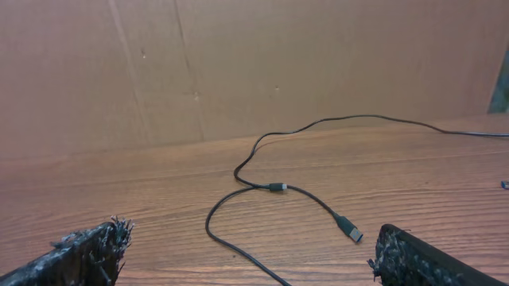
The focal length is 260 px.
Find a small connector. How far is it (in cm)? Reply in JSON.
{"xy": [347, 226], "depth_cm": 32.9}
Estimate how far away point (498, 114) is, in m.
0.573
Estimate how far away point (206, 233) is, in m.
0.359
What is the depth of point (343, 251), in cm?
30.3
